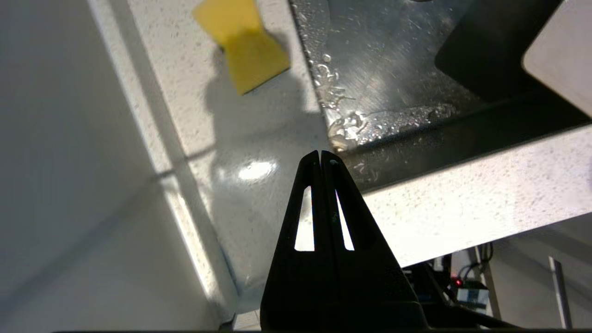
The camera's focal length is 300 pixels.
1. What's the range from the camera to the spot at pixel (200, 288), in millimetres? Number only.
313
2. How distant is the spot at pixel (369, 30) from the spot at pixel (474, 16), in millimetres? Number only.
182
3. What is the Euclidean distance between the spot at pixel (389, 32) and the spot at pixel (129, 97), in millimetres? Number only.
425
4. does the spot at pixel (389, 32) sit closer to the lens than the spot at pixel (579, 207) does
no
5. How far is the spot at pixel (275, 29) to the spot at pixel (200, 288), in millimetres? Number only.
277
6. is the spot at pixel (474, 16) further away than 400 millimeters from cam
yes
7. If you measured from the camera, would the spot at pixel (129, 97) or the spot at pixel (369, 30) be closer?
spot at pixel (129, 97)
